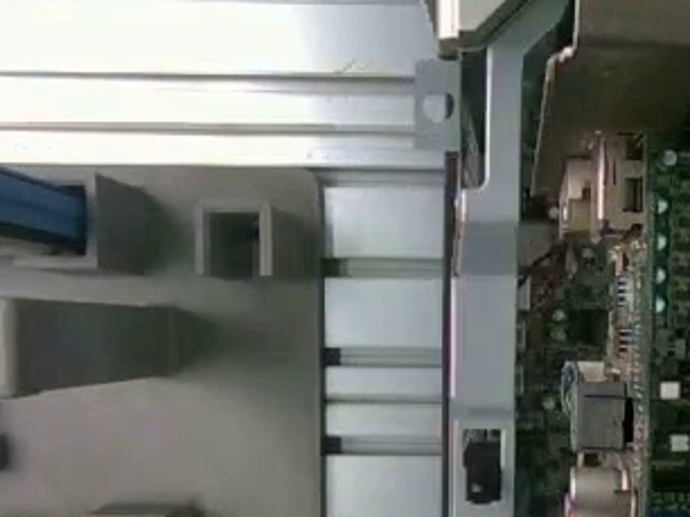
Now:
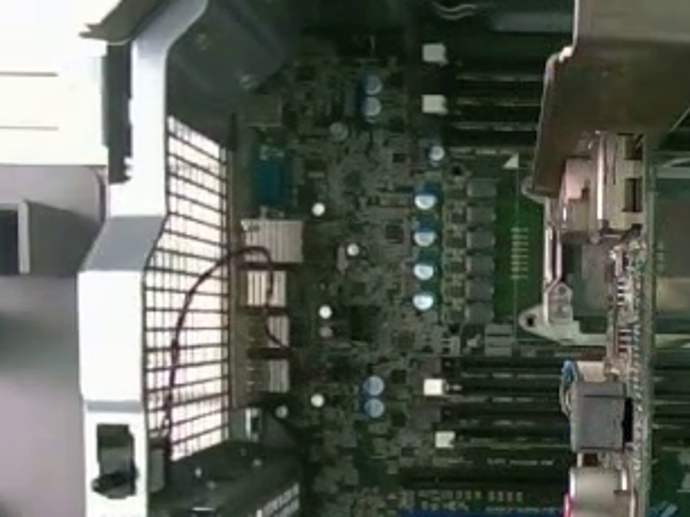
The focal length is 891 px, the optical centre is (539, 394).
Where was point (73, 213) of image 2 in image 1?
[294, 216]
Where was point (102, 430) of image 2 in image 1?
[468, 434]
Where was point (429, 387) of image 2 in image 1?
[666, 390]
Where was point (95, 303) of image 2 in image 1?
[468, 306]
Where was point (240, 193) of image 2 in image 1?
hidden
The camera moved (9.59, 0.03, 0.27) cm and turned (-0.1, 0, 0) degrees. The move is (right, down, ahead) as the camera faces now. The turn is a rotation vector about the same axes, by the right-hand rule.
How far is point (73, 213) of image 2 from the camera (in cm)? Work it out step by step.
Same point in image 1: (294, 216)
Lens distortion: small
Without the rotation = (294, 216) rotated by (0.1, 0, 0) degrees = (294, 214)
Parallax in x = 294 - 73 = 221 px
Pixels from centre = 294 - 539 = -245 px
Depth = (focal length * move right - pixels from centre * move ahead) / parallax = (891 * 9.59 - (-245) * 0.27) / 221 = (8544.69 - (-66.15)) / 221 = 8610.84 / 221 = 39.0 cm
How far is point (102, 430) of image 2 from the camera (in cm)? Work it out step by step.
Same point in image 1: (468, 434)
Lens distortion: small
Without the rotation = (468, 434) rotated by (0.1, 0, 0) degrees = (468, 432)
Parallax in x = 468 - 102 = 366 px
Pixels from centre = 468 - 539 = -71 px
Depth = (focal length * move right - pixels from centre * move ahead) / parallax = (891 * 9.59 - (-71) * 0.27) / 366 = (8544.69 - (-19.17)) / 366 = 8563.86 / 366 = 23.4 cm
